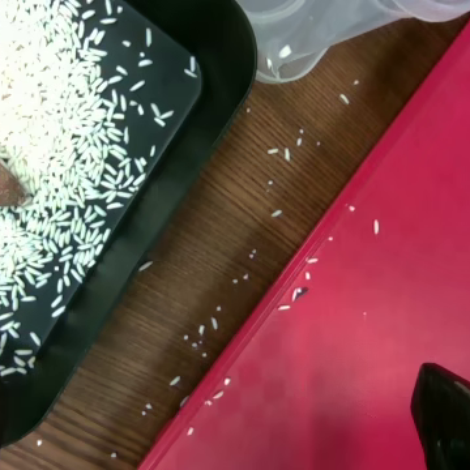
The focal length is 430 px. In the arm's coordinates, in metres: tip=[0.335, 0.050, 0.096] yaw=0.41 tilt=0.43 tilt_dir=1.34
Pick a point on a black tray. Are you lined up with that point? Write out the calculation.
Black tray: at (186, 157)
Where the gripper would land: (147, 282)
Error right in the picture ≈ 0.014 m
Error up in the picture ≈ 0.056 m
Picture right, in the arm's axes = (cos(yaw), sin(yaw)) = (cos(0.41), sin(0.41)) = (0.917, 0.399)
Picture up, in the arm's axes = (-sin(yaw), cos(yaw)) = (-0.399, 0.917)
Move = error right · picture right + error up · picture up = 0.014 · (0.917, 0.399) + 0.056 · (-0.399, 0.917) = (-0.010, 0.057) m
New position = tip + move = (0.335, 0.050) + (-0.010, 0.057) = (0.325, 0.107) m
Distance to move = √((-0.010)² + 0.057²) = 0.058 m
Lined up (within 0.02 m)? 0.058 ≥ 0.02, so no
